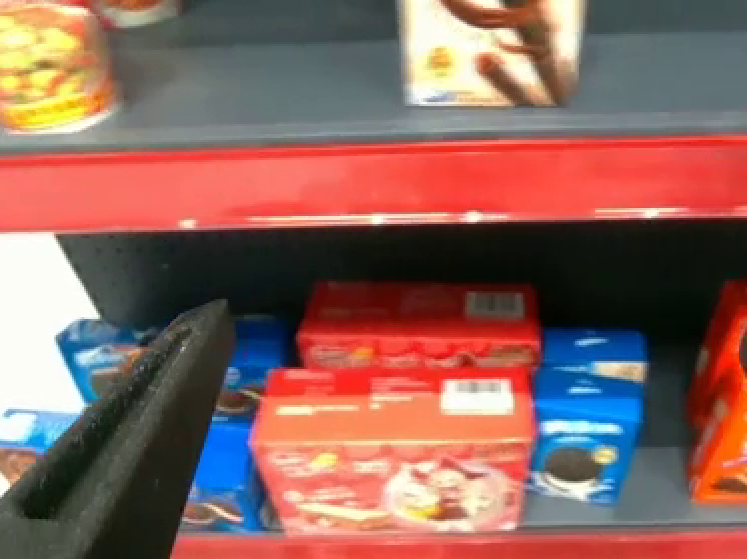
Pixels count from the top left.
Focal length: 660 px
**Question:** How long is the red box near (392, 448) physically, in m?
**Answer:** 0.224 meters

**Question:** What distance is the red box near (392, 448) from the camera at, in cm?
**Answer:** 52.8 centimeters

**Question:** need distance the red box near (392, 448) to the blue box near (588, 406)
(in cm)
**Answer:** 17.4 centimeters

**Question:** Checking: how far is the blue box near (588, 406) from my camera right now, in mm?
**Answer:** 569 millimeters

